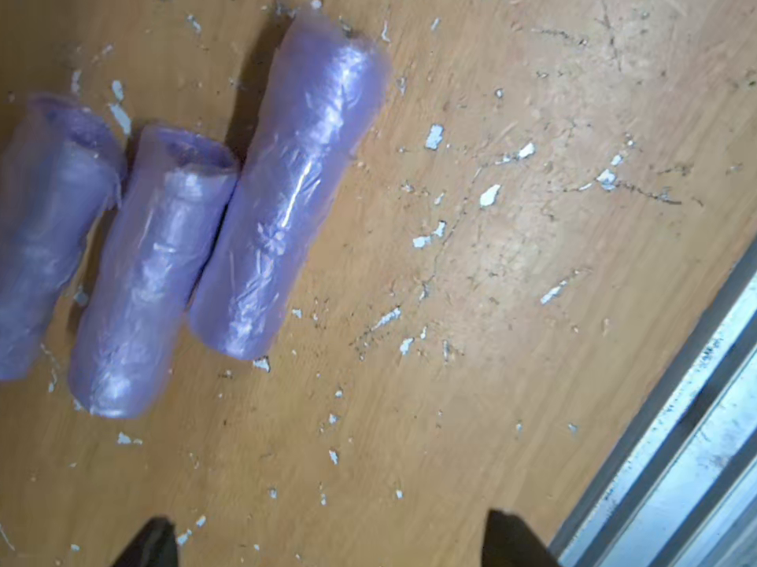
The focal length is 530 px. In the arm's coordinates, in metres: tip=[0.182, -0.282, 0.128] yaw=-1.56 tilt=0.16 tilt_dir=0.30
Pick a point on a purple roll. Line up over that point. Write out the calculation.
Purple roll: at (327, 80)
Where the gripper would land: (335, 277)
Gap right in the picture ~ -0.002 m
Gap up in the picture ~ 0.072 m
Picture right, in the arm's axes = (cos(yaw), sin(yaw)) = (cos(-1.56), sin(-1.56)) = (0.011, -1.000)
Picture up, in the arm's axes = (-sin(yaw), cos(yaw)) = (1.000, 0.011)
Move = gap right * picture right + gap up * picture up = -0.002 * (0.011, -1.000) + 0.072 * (1.000, 0.011) = (0.072, 0.003) m
Goal = tip + move = (0.182, -0.282) + (0.072, 0.003) = (0.254, -0.279) m
Length of the move = sqrt(0.072**2 + 0.003**2) = 0.072 m
Lined up to begin with (within 0.02 m)? 0.072 >= 0.02, so no
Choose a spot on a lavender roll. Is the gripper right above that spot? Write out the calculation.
Lavender roll: at (159, 244)
Where the gripper would land: (335, 277)
Gap right in the picture ~ -0.058 m
Gap up in the picture ~ 0.024 m
Picture right, in the arm's axes = (cos(yaw), sin(yaw)) = (cos(-1.56), sin(-1.56)) = (0.011, -1.000)
Picture up, in the arm's axes = (-sin(yaw), cos(yaw)) = (1.000, 0.011)
Move = gap right * picture right + gap up * picture up = -0.058 * (0.011, -1.000) + 0.024 * (1.000, 0.011) = (0.023, 0.058) m
Goal = tip + move = (0.182, -0.282) + (0.023, 0.058) = (0.205, -0.224) m
Length of the move = sqrt(0.023**2 + 0.058**2) = 0.062 m
Lined up (within 0.02 m)? 0.062 >= 0.02, so no
